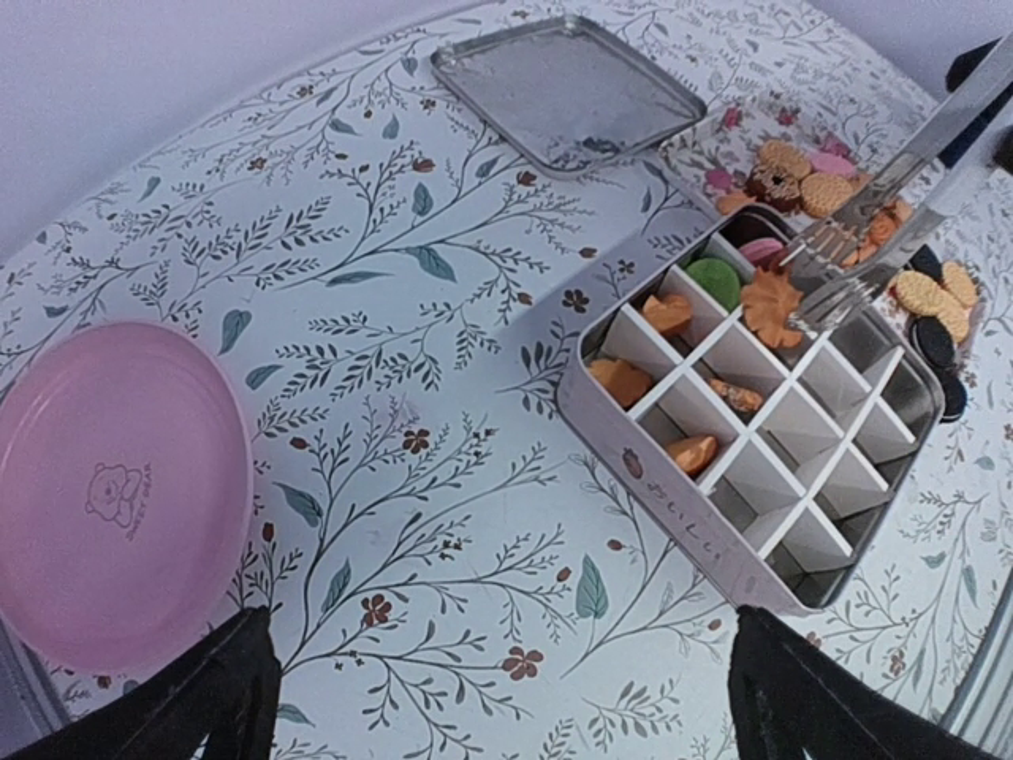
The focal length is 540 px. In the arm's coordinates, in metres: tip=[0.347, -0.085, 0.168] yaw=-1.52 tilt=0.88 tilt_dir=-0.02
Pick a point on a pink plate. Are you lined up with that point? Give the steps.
Pink plate: at (128, 467)
Spot straight below the gripper: (475, 622)
Offset right in the image ≈ -0.199 m
Offset up in the image ≈ 0.065 m
Image right, in the arm's axes = (cos(yaw), sin(yaw)) = (cos(-1.52), sin(-1.52)) = (0.051, -0.999)
Image up, in the arm's axes = (-sin(yaw), cos(yaw)) = (0.999, 0.051)
Move = offset right · image right + offset up · image up = -0.199 · (0.051, -0.999) + 0.065 · (0.999, 0.051) = (0.055, 0.202) m
Target = tip + move = (0.347, -0.085) + (0.055, 0.202) = (0.402, 0.117) m
Length of the move = √(0.055² + 0.202²) = 0.209 m
Lined up (within 0.02 m)? 0.209 ≥ 0.02, so no
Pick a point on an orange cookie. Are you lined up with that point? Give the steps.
Orange cookie: at (779, 154)
Spot straight below the gripper: (475, 622)
Offset right in the image ≈ 0.249 m
Offset up in the image ≈ 0.339 m
Image right, in the arm's axes = (cos(yaw), sin(yaw)) = (cos(-1.52), sin(-1.52)) = (0.051, -0.999)
Image up, in the arm's axes = (-sin(yaw), cos(yaw)) = (0.999, 0.051)
Move = offset right · image right + offset up · image up = 0.249 · (0.051, -0.999) + 0.339 · (0.999, 0.051) = (0.351, -0.231) m
Target = tip + move = (0.347, -0.085) + (0.351, -0.231) = (0.698, -0.316) m
Length of the move = √(0.351² + (-0.231)²) = 0.420 m
Lined up (within 0.02 m)? 0.420 ≥ 0.02, so no
